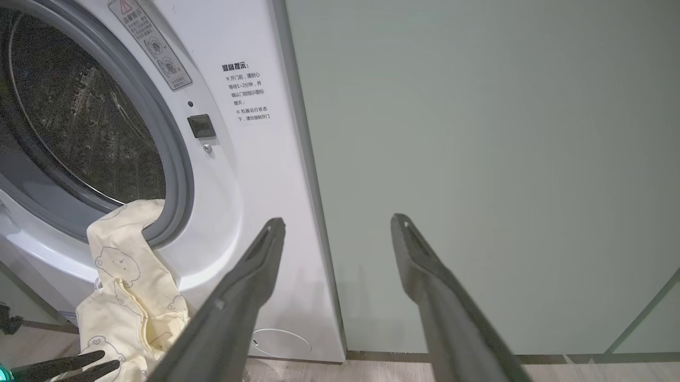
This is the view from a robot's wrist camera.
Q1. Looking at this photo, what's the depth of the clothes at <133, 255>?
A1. 14.7 inches

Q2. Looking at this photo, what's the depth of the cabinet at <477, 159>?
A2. 9.0 inches

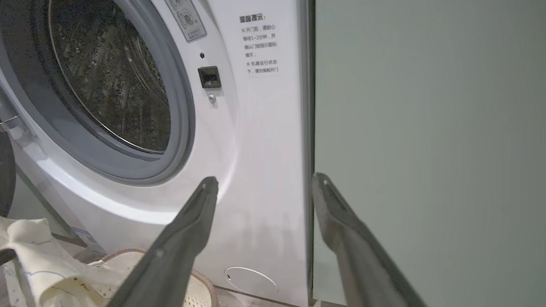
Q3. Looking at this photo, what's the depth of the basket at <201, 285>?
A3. 15.6 inches

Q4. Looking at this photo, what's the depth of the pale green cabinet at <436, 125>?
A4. 7.8 inches

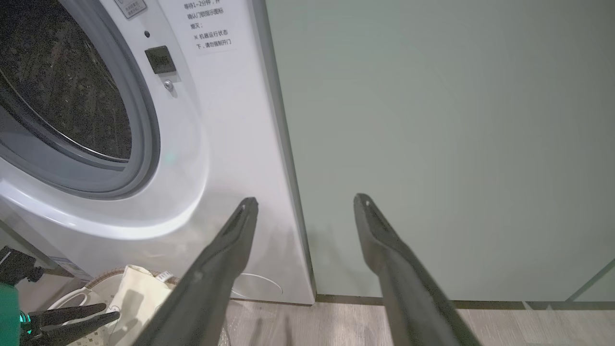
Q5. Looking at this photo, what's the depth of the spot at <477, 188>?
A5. 9.4 inches

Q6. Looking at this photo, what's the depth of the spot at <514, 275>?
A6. 13.0 inches

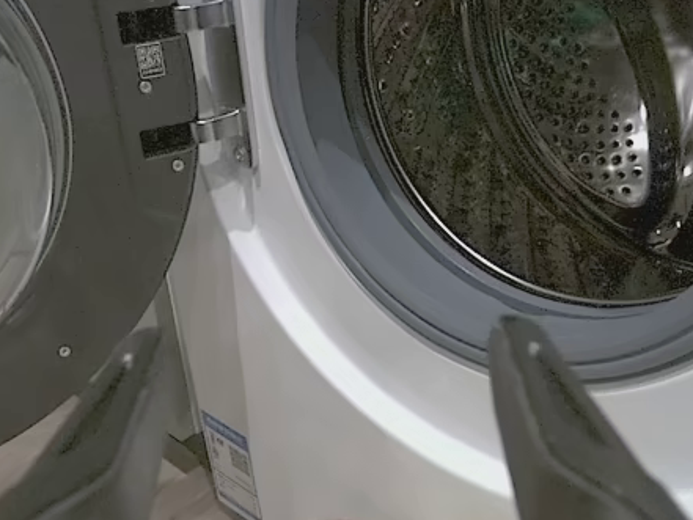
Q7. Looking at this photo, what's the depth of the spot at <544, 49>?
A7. 28.4 inches

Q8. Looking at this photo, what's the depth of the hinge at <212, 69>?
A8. 20.3 inches

